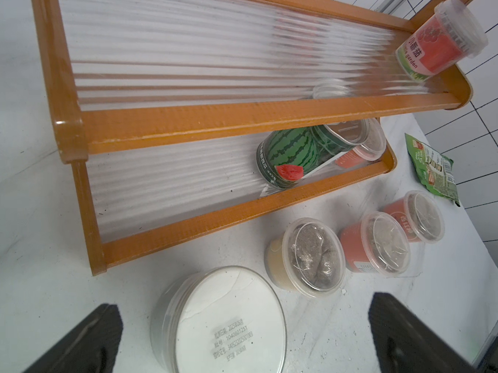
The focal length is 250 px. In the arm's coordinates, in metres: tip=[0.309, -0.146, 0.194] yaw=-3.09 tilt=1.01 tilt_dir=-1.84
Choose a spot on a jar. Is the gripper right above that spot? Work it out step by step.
Jar: pixel (220, 324)
Going straight down, the gripper lands at: (170, 307)
Offset right in the picture ≈ 0.032 m
Offset up in the picture ≈ -0.010 m
Picture right, in the arm's axes = (cos(yaw), sin(yaw)) = (cos(-3.09), sin(-3.09)) = (-0.999, -0.052)
Picture up, in the arm's axes = (-sin(yaw), cos(yaw)) = (0.052, -0.999)
Move = offset right × picture right + offset up × picture up = 0.032 × (-0.999, -0.052) + (-0.010) × (0.052, -0.999) = (-0.032, 0.008) m
New position = tip + move = (0.309, -0.146) + (-0.032, 0.008) = (0.277, -0.138) m
Length of the move = √((-0.032)² + 0.008²) = 0.033 m
Lined up (within 0.02 m)? 0.033 ≥ 0.02, so no
